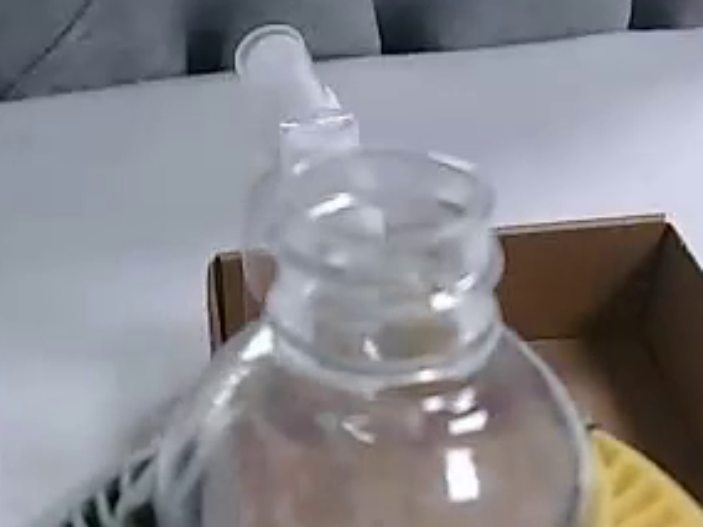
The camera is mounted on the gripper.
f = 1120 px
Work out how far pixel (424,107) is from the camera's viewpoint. 483 millimetres
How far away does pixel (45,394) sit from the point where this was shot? 369 millimetres
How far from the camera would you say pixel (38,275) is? 411 millimetres
